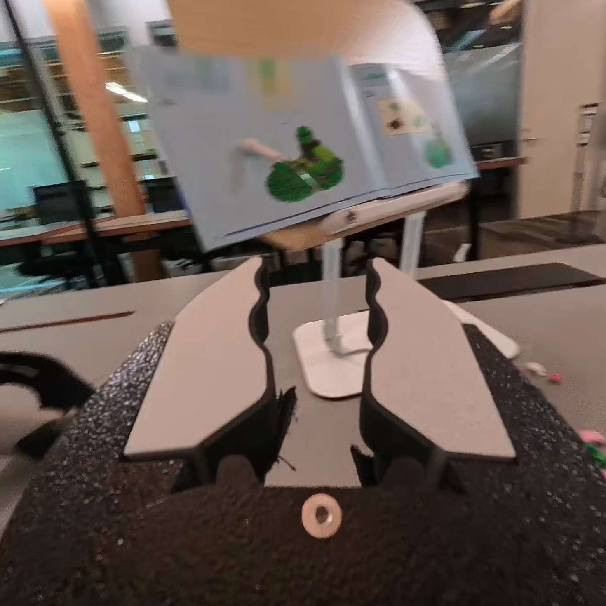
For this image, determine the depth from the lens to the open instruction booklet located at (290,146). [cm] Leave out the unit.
24.6
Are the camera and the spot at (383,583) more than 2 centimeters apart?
Yes
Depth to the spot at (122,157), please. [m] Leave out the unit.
2.345
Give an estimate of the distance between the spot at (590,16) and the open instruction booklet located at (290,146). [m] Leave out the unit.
4.934
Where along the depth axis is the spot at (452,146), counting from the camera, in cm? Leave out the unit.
37.8
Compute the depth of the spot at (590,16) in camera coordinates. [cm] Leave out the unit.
305.6
